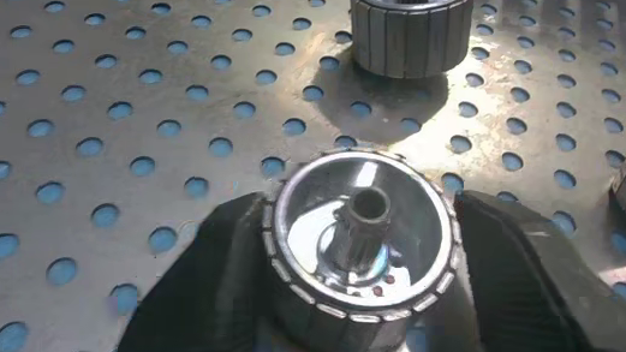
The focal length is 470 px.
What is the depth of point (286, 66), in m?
0.15
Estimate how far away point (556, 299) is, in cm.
6.6
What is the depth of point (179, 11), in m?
0.16
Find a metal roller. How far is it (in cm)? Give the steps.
Pixel: (410, 6)
Edges: (352, 19), (470, 19)
Apparent size = 470 − 352 = 118 px
Physical size ≈ 3.5 cm
Depth = focal length × physical size / apparent size = 470 × 3.5 / 118 = 13.9 cm
